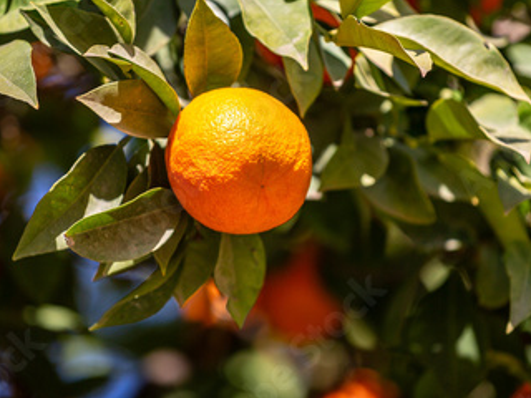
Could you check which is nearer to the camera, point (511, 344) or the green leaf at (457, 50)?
green leaf at (457, 50)
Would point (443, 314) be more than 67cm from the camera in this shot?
Yep
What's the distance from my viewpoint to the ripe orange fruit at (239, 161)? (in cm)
63.1
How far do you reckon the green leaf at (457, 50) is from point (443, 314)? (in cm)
22.8
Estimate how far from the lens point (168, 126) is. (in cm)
67.3
